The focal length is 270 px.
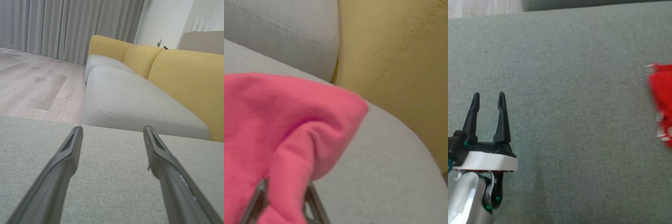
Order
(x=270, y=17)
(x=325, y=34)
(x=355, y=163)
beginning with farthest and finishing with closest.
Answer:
1. (x=325, y=34)
2. (x=270, y=17)
3. (x=355, y=163)

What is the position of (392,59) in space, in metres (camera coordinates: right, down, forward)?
(0.081, -0.076, 0.458)

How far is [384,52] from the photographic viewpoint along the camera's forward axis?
0.465 metres

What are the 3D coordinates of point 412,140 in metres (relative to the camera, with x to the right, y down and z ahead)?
(0.111, 0.045, 0.431)

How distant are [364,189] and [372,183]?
0.019m

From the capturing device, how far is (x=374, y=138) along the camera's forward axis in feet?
1.155

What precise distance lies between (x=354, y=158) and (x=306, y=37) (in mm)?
293

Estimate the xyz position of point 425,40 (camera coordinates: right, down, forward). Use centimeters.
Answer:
(11.9, -9.5, 43.2)

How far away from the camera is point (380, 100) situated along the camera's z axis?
0.487 meters

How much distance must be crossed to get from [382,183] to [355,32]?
1.109 ft

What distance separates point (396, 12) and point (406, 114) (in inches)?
6.26

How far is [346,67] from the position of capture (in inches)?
20.79

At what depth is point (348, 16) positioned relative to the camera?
2.015 ft

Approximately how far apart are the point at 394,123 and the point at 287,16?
26.0 cm

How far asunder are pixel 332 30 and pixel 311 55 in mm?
104

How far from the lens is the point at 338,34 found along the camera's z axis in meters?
0.607

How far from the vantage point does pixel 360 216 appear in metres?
0.231

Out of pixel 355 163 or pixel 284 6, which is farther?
pixel 284 6

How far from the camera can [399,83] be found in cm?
46.8

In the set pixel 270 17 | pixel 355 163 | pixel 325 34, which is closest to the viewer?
pixel 355 163

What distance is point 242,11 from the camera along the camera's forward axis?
448mm

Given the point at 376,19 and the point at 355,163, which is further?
the point at 376,19
